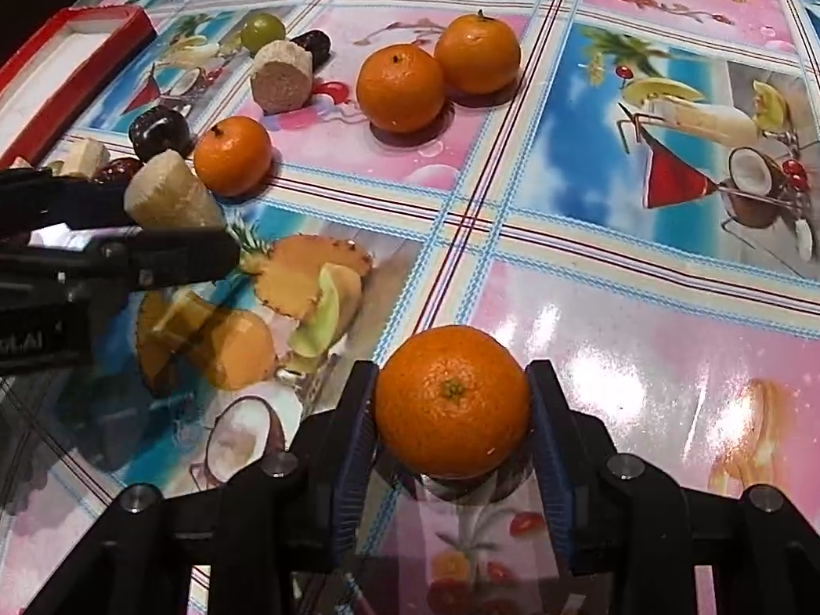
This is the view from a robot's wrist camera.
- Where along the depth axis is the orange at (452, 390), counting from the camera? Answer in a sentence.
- In this image, the depth of the orange at (452, 390) is roughly 9.8 cm.
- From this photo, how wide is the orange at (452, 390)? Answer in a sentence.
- The width across the orange at (452, 390) works out to 3.5 cm.
